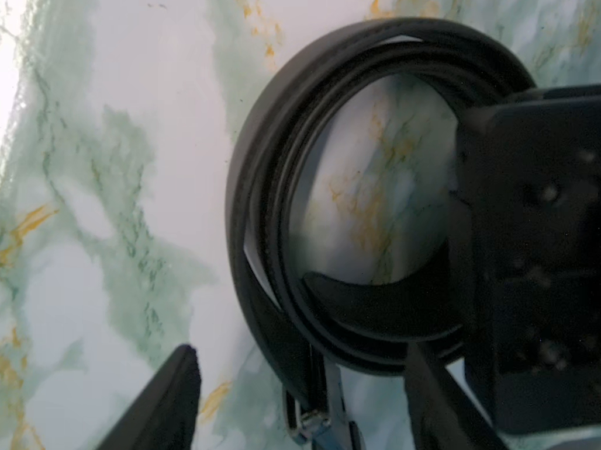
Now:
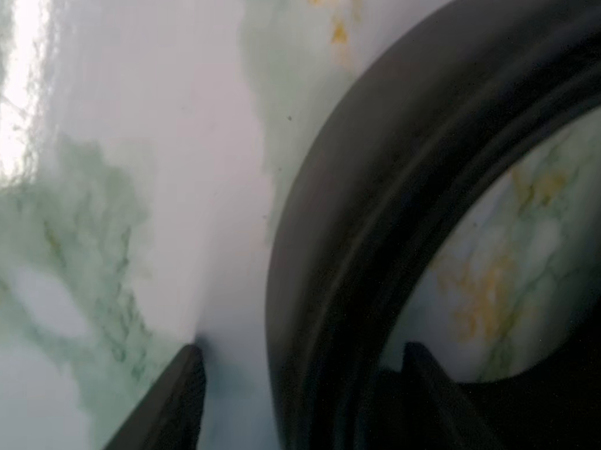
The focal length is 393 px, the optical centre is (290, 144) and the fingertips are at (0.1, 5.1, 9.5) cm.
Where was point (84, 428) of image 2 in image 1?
[105, 305]
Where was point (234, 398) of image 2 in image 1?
[205, 287]
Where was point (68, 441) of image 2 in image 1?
[93, 315]
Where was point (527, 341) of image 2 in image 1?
[401, 255]
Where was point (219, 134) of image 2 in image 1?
[199, 109]
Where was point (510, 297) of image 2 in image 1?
[386, 223]
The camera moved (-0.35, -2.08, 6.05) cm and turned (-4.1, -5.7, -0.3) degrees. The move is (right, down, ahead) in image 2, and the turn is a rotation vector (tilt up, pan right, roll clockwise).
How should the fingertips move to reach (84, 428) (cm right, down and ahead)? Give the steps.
In image 1: (105, 305)
Lens distortion: small
With the camera's turn undone = (105, 305) rotated by (4.1, 5.7, 0.3) degrees = (154, 267)
Disparity in y = 267 - 428 = -161 px
Pixels from centre = 267 - 144 = 123 px
Depth = (focal length · move down - pixels from centre · move ahead) / disparity = (393 · (-2.08) - 123 · 6.05) / (-161) = (-817.44 - 744.15) / (-161) = -1561.59 / (-161) = 9.7 cm
Right of the camera ≈ -5.1 cm
Down from the camera ≈ 6.6 cm
From the fingertips = (right, down, depth) - fingertips = (-5.1, 6.6, 9.7) - (0.1, 5.1, 9.5) = (-5.2, 1.5, 0.2) cm
Between the fingers? no
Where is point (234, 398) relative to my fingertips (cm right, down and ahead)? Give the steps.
In image 1: (205, 287)
Lens distortion: small
With the camera's turn undone = (205, 287) rotated by (4.1, 5.7, 0.3) degrees = (246, 254)
Disparity in y = 254 - 398 = -144 px
Pixels from centre = 254 - 144 = 110 px
Depth = (focal length · move down - pixels from centre · move ahead) / disparity = (393 · (-2.08) - 110 · 6.05) / (-144) = (-817.44 - 665.5) / (-144) = -1482.94 / (-144) = 10.3 cm
Right of the camera ≈ -1.5 cm
Down from the camera ≈ 6.2 cm
From the fingertips = (right, down, depth) - fingertips = (-1.5, 6.2, 10.3) - (0.1, 5.1, 9.5) = (-1.6, 1.1, 0.8) cm
Between the fingers? maybe
